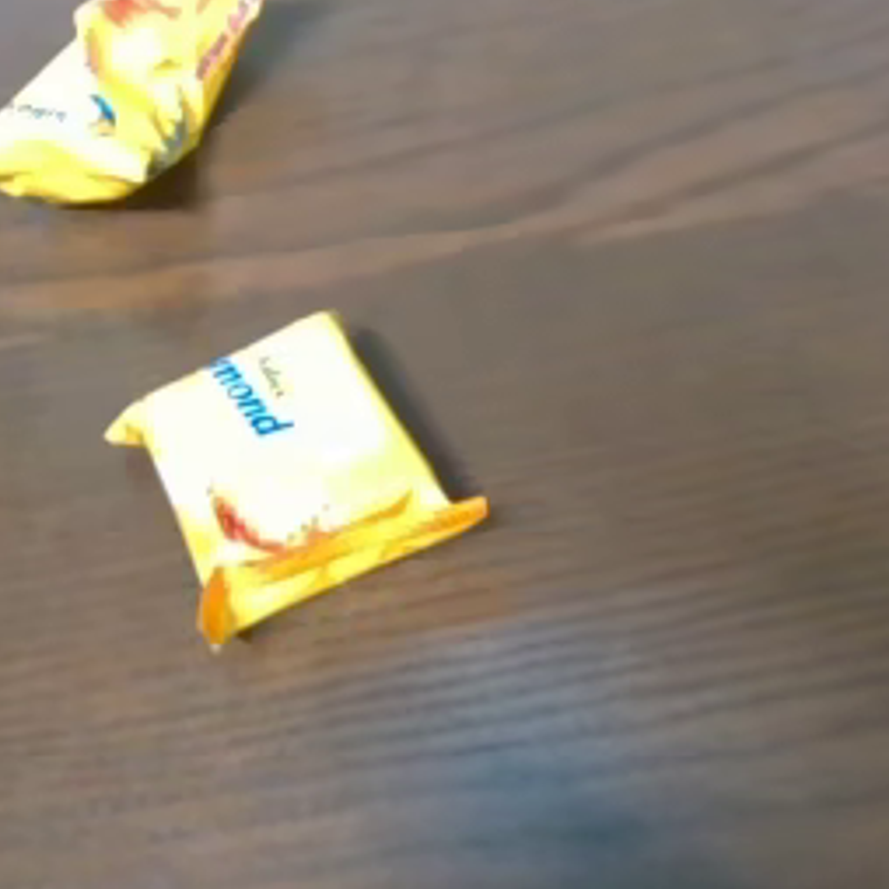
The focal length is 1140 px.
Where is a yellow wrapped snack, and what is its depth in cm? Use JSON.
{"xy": [288, 481], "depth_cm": 22.9}
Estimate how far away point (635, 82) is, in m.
0.33
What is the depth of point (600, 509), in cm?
24.8
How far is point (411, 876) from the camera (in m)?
0.21
